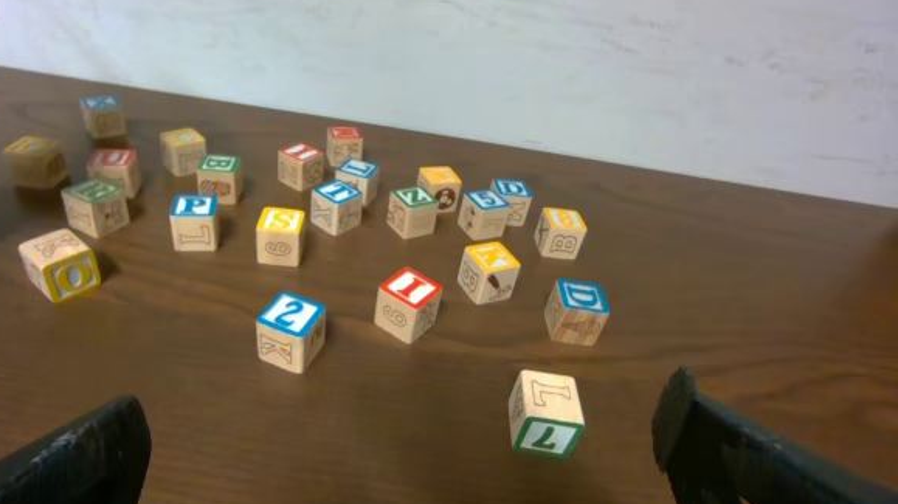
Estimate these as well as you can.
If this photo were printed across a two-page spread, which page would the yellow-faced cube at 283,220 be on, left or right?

Left

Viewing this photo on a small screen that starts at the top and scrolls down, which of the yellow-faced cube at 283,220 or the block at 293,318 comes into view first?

The yellow-faced cube

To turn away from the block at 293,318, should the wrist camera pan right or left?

Right

